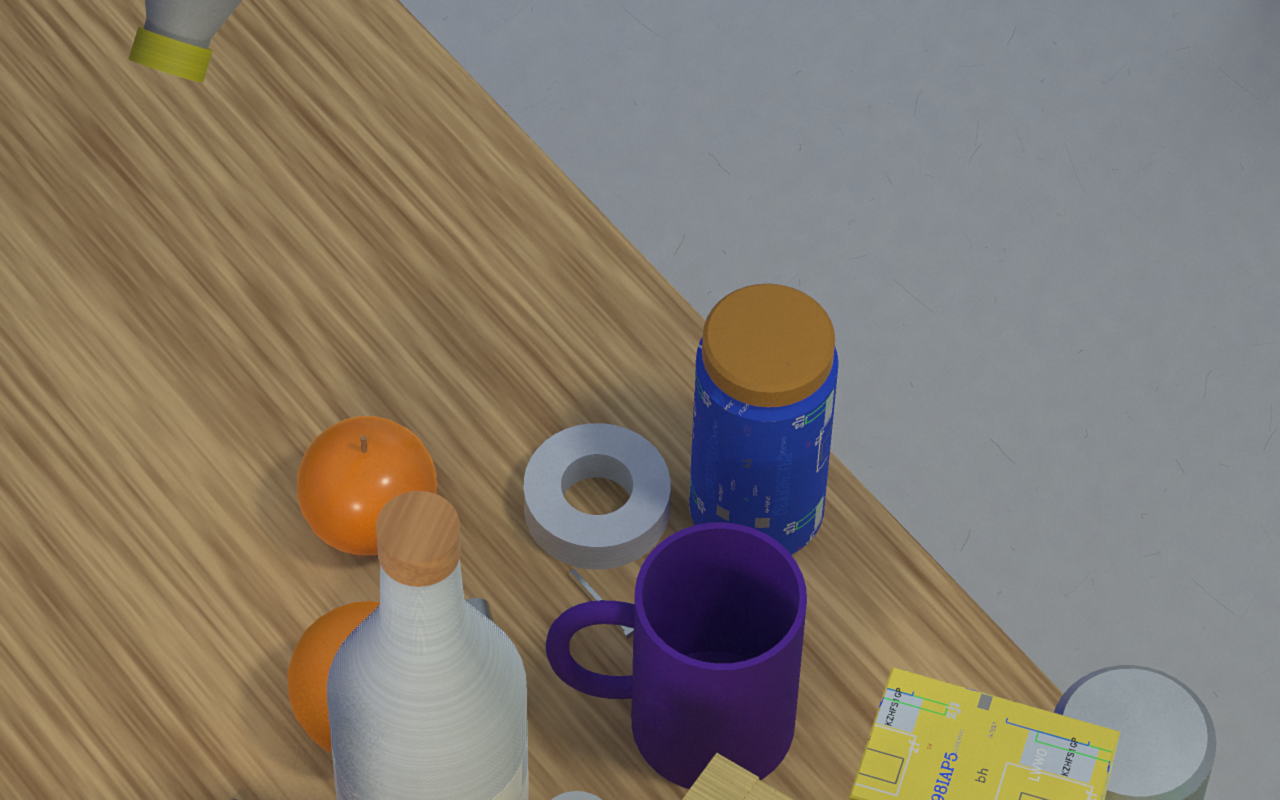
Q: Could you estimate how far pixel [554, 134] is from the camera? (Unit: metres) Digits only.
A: 2.85
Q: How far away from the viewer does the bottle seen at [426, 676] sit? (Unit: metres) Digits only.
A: 1.53
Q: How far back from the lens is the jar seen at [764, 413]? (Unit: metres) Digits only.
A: 1.72
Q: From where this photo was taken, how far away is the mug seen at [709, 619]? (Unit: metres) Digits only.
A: 1.77
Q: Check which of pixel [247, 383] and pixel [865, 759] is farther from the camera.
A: pixel [247, 383]
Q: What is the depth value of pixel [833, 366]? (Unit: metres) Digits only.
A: 1.74
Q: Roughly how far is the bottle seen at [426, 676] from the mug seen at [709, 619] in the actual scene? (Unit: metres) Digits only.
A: 0.27
